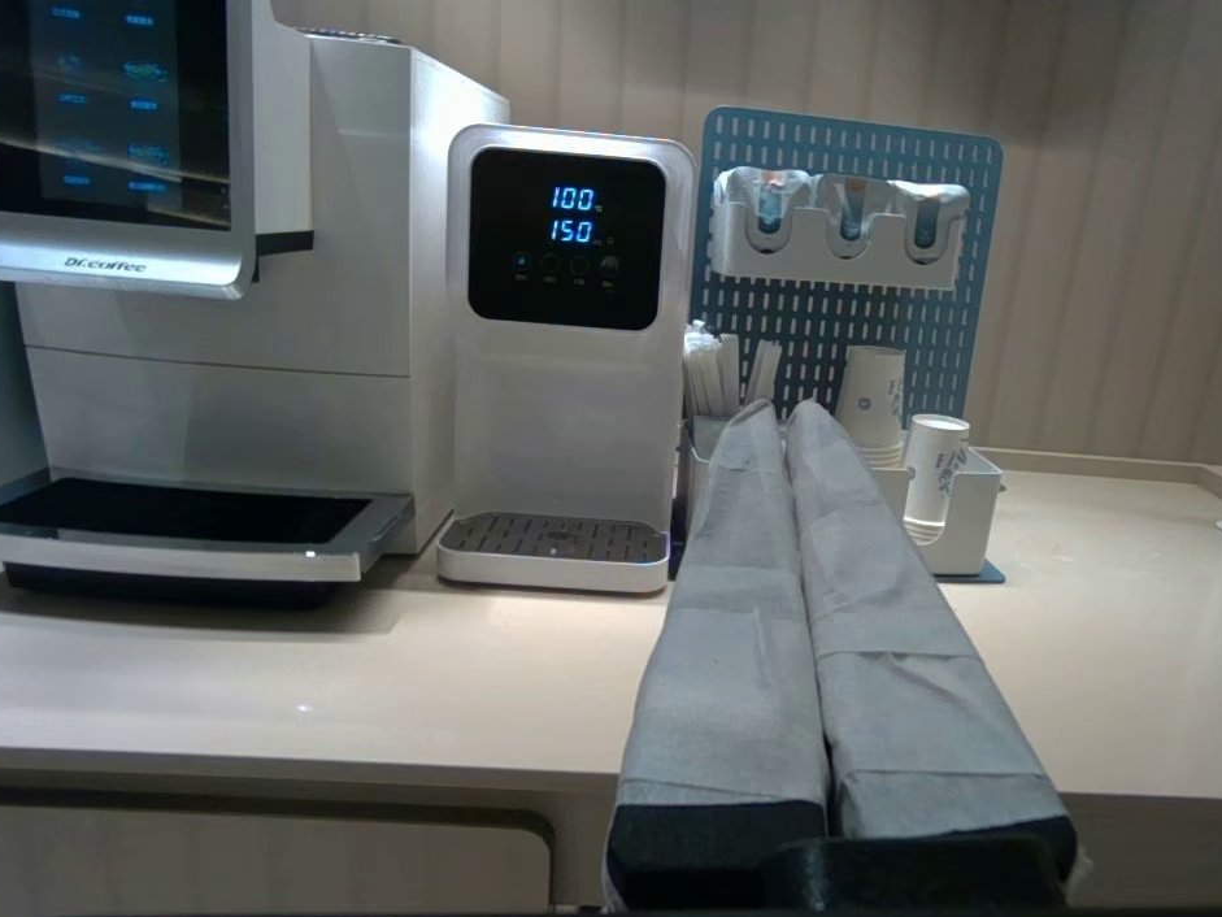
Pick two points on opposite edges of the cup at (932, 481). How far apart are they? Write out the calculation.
Physical span ≈ 10.0 cm
Edges: (929, 525), (939, 414)
Span in the image = √((939 - 929)² + (525 - 414)²) = 111 px
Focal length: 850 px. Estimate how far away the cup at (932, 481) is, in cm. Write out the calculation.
Depth = focal length × physical span / span in the image = 850 × 10.0 / 111 = 76.6 cm
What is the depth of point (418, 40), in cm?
96.9
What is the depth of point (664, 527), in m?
0.760
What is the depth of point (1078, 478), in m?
1.154
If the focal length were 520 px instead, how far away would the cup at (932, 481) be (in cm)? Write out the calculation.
Depth = focal length × physical span / span in the image = 520 × 10.0 / 111 = 46.8 cm
